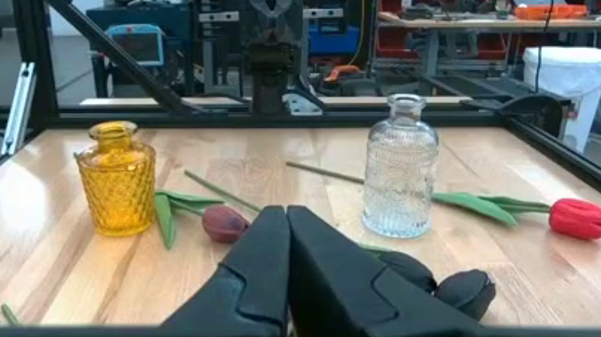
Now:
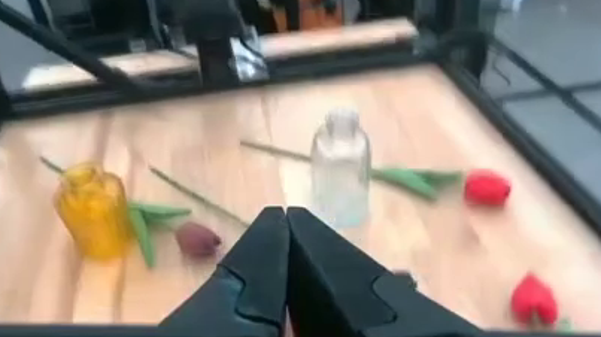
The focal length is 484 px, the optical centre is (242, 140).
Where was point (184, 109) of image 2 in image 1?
[229, 135]
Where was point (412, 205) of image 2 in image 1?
[484, 229]
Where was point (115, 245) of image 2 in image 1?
[133, 220]
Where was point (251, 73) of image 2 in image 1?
[303, 110]
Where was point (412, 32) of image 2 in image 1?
[477, 100]
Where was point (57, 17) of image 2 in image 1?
hidden
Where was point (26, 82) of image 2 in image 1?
[80, 103]
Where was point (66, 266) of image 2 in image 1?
[75, 235]
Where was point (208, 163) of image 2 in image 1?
[248, 174]
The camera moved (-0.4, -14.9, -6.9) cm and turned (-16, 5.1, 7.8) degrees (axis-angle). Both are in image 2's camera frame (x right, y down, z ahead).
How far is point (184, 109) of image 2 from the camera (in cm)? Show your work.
In image 1: (229, 135)
Lens distortion: small
Without the rotation = (229, 135) rotated by (16, -5.1, -7.8) degrees = (174, 1)
Disparity in y = 1 - 109 = -108 px
Pixels from centre = 1 - 140 = -139 px
Depth = (focal length * move down - pixels from centre * move ahead) / disparity = (484 * (-14.9) - (-139) * (-6.9)) / (-108) = (-7211.6 - 959.1) / (-108) = -8170.7 / (-108) = 75.7 cm
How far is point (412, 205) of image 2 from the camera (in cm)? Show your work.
In image 1: (484, 229)
Lens distortion: small
Without the rotation = (484, 229) rotated by (16, -5.1, -7.8) degrees = (432, 63)
Disparity in y = 63 - 205 = -142 px
Pixels from centre = 63 - 140 = -77 px
Depth = (focal length * move down - pixels from centre * move ahead) / disparity = (484 * (-14.9) - (-77) * (-6.9)) / (-142) = (-7211.6 - 531.3) / (-142) = -7742.9 / (-142) = 54.5 cm
